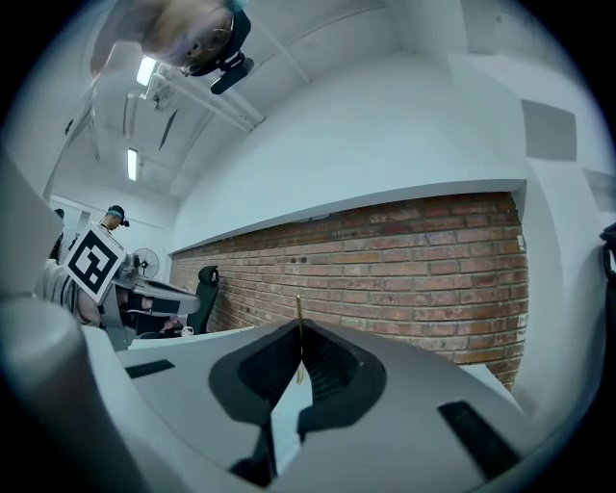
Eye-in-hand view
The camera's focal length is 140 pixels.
depth to the spot at pixel (x=392, y=212) (millimetres)	584
depth to the spot at pixel (x=194, y=331) (millimetres)	868
camera depth of the spot at pixel (x=203, y=290) (millimetres)	1116
distance camera to the spot at pixel (x=411, y=319) (millimetres)	455
